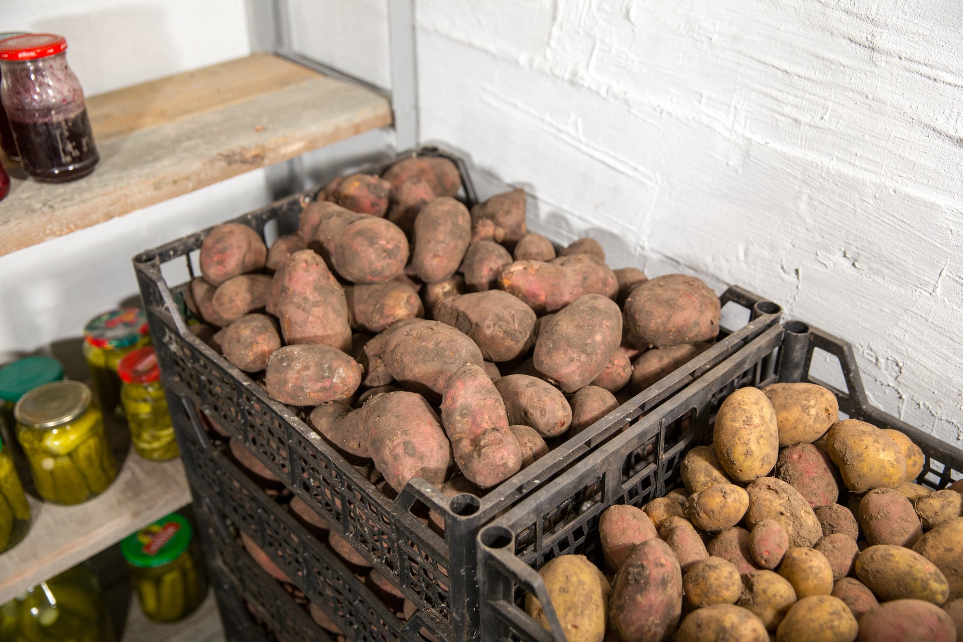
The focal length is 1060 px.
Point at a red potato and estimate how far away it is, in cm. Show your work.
Pixel: (478, 428)
Opposite edges: (459, 368), (496, 484)
Size in the image = √((496 - 459)² + (484 - 368)²) = 122 px
True size ≈ 9.3 cm
Distance from the camera = focal length · true size / size in the image = 1060 · 9.3 / 122 = 80.8 cm
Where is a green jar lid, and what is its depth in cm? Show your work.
Pixel: (158, 542)
Opposite edges: (124, 558), (189, 526)
Size in the image = √((189 - 124)² + (558 - 526)²) = 72 px
True size ≈ 8.8 cm
Distance from the camera = focal length · true size / size in the image = 1060 · 8.8 / 72 = 129.6 cm
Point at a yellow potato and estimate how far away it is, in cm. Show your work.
Pixel: (901, 574)
Opposite edges: (856, 561), (948, 589)
Size in the image = √((948 - 856)² + (589 - 561)²) = 96 px
True size ≈ 7.0 cm
Distance from the camera = focal length · true size / size in the image = 1060 · 7.0 / 96 = 77.3 cm
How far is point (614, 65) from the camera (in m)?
1.01
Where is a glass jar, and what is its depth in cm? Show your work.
Pixel: (64, 442)
Opposite edges: (45, 384), (84, 500)
Size in the image = √((84 - 45)² + (500 - 384)²) = 122 px
True size ≈ 12.8 cm
Distance from the camera = focal length · true size / size in the image = 1060 · 12.8 / 122 = 111.2 cm
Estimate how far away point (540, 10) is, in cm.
105.5
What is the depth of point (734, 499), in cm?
80.6
